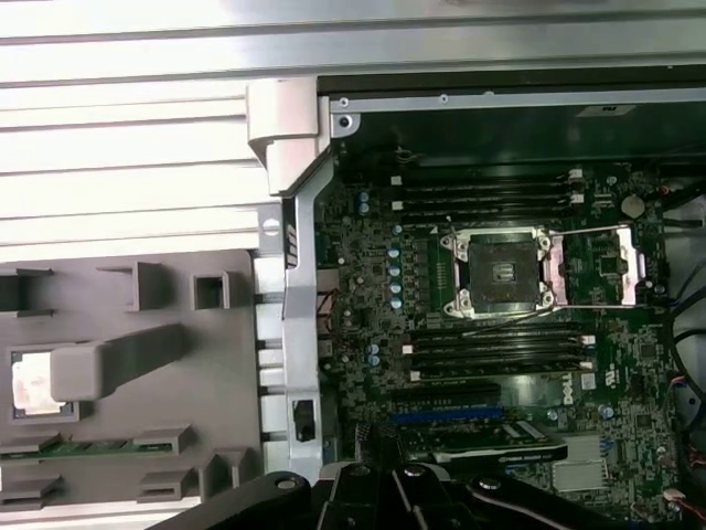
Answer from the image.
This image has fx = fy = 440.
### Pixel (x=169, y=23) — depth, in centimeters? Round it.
38 cm, roughly.

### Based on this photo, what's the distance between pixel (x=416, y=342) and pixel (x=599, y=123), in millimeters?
About 204 mm.

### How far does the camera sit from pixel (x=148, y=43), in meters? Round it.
It's about 0.38 m away.

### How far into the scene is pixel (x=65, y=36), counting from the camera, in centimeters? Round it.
The depth is 38 cm.

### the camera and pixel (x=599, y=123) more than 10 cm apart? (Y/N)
Y

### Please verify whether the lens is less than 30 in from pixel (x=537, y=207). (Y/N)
Y

